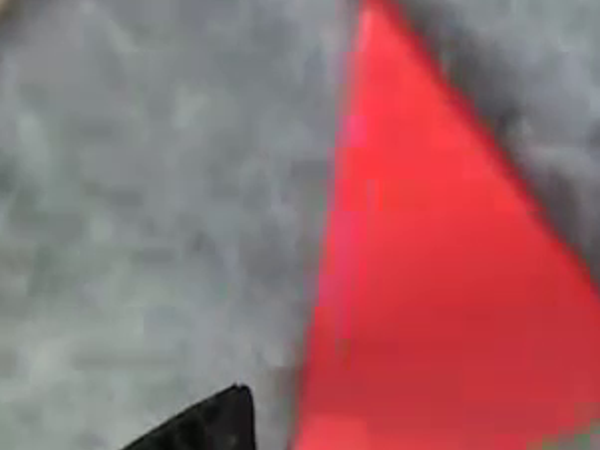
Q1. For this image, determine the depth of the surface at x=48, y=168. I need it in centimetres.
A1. 13.1 centimetres.

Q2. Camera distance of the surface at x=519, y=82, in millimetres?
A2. 119 millimetres.

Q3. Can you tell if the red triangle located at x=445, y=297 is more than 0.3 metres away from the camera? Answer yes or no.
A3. No.

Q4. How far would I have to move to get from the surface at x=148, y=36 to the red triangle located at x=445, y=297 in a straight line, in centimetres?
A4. 5.6 centimetres.

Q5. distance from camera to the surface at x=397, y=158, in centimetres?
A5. 12.3 centimetres.

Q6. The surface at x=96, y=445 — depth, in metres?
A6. 0.155 metres.

